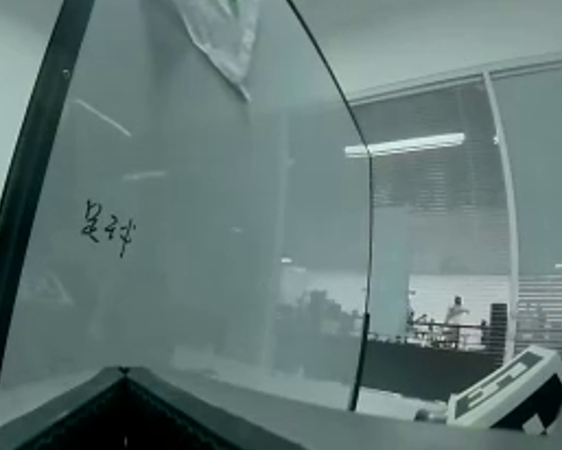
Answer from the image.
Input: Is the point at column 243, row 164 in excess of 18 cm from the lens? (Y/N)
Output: Y.
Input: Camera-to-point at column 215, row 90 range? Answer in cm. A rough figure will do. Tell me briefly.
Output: The depth is 33 cm.
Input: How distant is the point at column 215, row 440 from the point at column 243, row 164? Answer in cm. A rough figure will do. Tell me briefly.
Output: That's roughly 34 cm.
